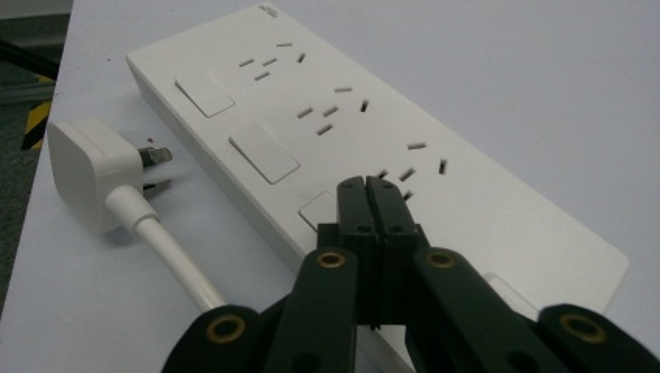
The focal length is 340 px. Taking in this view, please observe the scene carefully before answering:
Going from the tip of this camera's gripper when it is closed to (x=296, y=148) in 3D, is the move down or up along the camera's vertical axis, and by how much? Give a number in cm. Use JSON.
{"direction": "up", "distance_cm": 2.3}

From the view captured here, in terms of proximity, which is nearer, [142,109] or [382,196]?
[382,196]

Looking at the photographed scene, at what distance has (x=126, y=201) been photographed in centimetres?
11.5

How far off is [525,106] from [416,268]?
0.170 meters

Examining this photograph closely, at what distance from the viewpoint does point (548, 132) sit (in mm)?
184

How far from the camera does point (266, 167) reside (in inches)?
5.04

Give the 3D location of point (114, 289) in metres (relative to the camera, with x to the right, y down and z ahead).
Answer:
(-0.080, 0.038, 0.124)

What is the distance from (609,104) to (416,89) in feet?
0.381

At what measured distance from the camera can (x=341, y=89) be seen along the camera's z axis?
15.6 cm

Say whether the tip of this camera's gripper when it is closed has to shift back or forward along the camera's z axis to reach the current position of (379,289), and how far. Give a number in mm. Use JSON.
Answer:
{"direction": "back", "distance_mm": 35}

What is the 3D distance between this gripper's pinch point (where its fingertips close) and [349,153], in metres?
0.031

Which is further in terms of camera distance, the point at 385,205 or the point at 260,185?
the point at 260,185

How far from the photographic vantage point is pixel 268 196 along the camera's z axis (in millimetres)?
122

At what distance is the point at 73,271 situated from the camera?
12.7cm

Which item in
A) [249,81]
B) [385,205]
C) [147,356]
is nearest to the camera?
[385,205]

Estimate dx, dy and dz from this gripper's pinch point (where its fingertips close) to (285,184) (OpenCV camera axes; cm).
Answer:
(-2.6, -0.8, 1.2)

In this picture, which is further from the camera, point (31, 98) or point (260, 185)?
point (31, 98)

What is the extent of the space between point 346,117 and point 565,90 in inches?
5.96

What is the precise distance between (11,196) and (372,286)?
1.097 metres

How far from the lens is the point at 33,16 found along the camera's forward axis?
1143mm

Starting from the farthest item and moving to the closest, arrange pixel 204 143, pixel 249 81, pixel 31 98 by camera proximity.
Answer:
pixel 31 98
pixel 249 81
pixel 204 143

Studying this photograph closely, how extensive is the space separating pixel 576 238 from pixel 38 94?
136.5cm

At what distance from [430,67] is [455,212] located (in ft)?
0.399

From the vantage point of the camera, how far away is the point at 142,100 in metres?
0.179

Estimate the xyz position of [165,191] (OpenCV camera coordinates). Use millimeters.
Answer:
(-73, 2, 149)

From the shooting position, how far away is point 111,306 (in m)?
0.120

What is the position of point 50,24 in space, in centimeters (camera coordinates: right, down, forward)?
(-97.1, -56.6, 116.4)
